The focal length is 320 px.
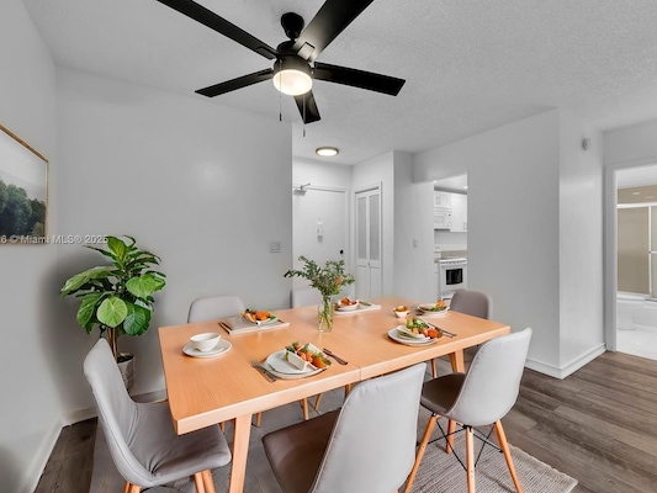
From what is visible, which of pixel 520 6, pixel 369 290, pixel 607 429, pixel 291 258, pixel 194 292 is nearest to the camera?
pixel 520 6

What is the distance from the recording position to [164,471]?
115cm

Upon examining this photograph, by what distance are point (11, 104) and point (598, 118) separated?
4.47 meters

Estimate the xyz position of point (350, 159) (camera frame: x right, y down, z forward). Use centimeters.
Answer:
(35, -133, 478)

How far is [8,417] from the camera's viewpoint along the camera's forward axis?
155 centimetres

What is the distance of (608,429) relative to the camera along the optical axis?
2035mm

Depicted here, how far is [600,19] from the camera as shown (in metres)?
1.62

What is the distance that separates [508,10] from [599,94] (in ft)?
5.13

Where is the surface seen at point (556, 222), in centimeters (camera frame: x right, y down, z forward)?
(207, -22, 275)

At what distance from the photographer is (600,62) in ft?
6.64

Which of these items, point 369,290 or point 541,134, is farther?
point 369,290

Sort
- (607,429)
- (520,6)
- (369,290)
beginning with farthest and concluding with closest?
(369,290) > (607,429) > (520,6)

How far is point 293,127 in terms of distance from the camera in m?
3.45

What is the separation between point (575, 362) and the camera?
2950 millimetres

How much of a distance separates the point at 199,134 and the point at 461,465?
3053 millimetres

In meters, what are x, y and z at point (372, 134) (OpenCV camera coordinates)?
(0.53, -1.31, 3.64)

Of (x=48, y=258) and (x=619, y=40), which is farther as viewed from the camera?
(x=48, y=258)

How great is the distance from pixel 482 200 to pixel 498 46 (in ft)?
6.01

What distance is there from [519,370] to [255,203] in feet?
8.11

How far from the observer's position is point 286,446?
4.03 feet

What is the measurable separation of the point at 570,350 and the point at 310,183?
147 inches

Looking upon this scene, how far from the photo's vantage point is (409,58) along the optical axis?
206 centimetres

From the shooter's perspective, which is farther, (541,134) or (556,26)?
(541,134)
